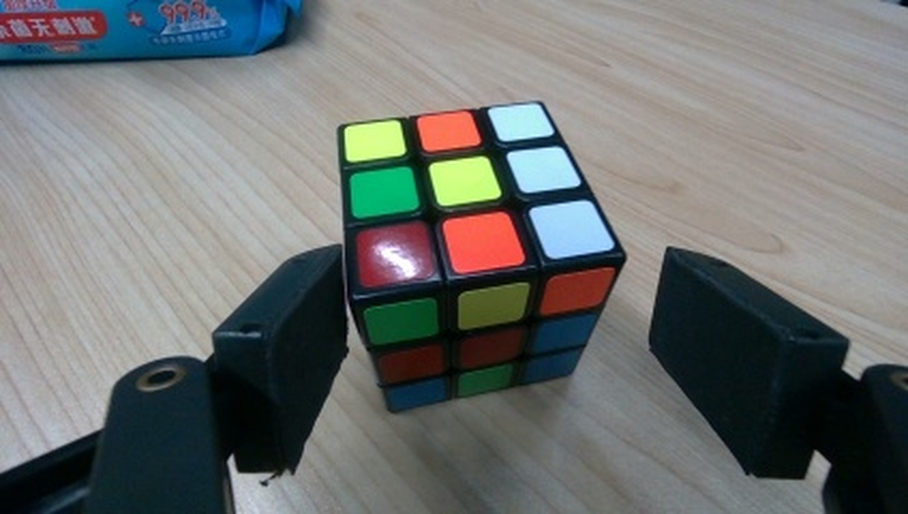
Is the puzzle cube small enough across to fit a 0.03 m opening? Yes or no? No
